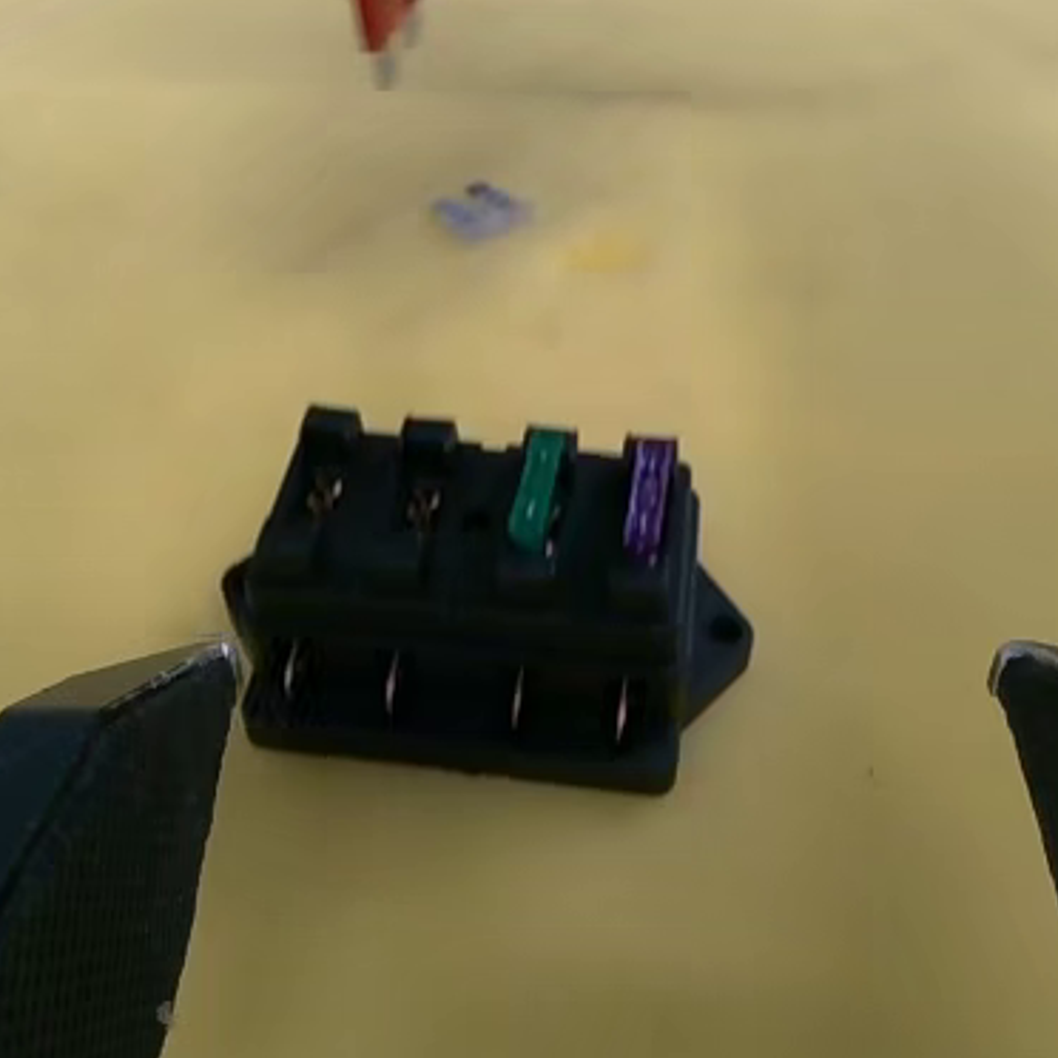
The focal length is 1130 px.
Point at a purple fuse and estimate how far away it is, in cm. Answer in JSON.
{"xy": [652, 465], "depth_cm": 14.6}
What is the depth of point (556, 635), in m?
0.145
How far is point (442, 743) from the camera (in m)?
0.155
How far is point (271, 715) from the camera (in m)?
0.158
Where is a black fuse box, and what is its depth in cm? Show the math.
Location: (410, 618)
Edges: (472, 769), (504, 449)
Size in the image = √((504 - 472)² + (769 - 449)²) = 322 px
True size ≈ 4.5 cm
Depth = focal length · true size / size in the image = 1130 · 4.5 / 322 = 15.8 cm
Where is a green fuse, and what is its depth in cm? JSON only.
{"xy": [544, 450], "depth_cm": 15.0}
